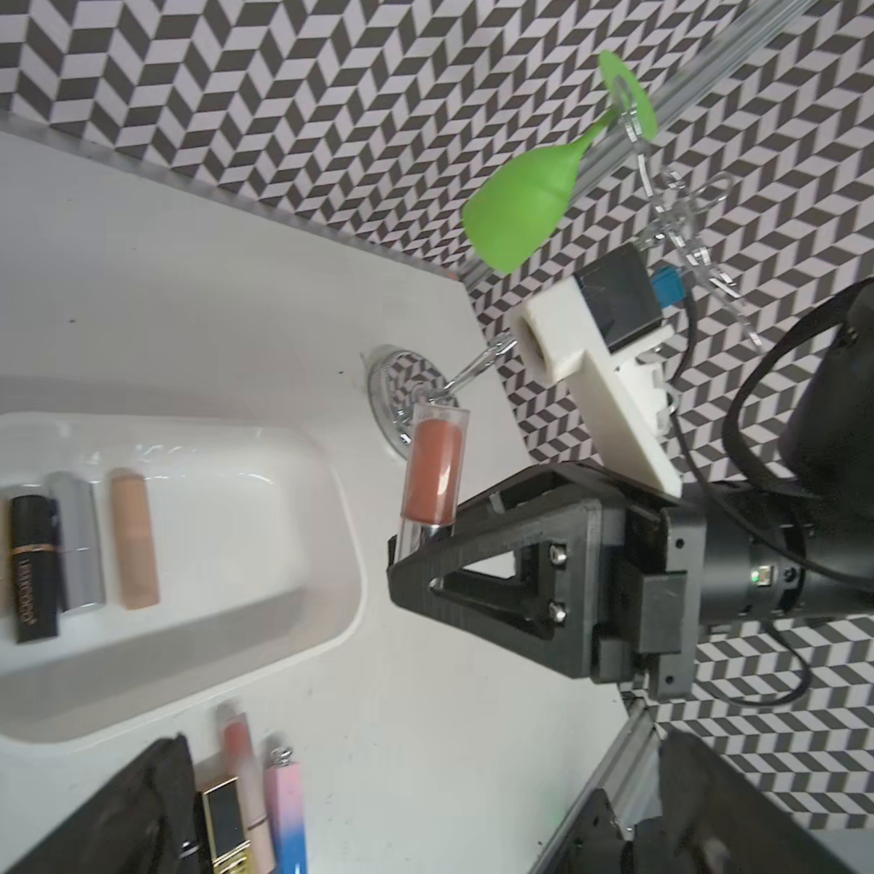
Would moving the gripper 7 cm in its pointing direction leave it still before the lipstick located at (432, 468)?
yes

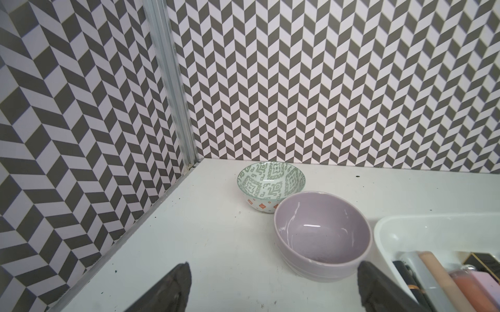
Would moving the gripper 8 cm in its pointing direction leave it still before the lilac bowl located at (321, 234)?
yes

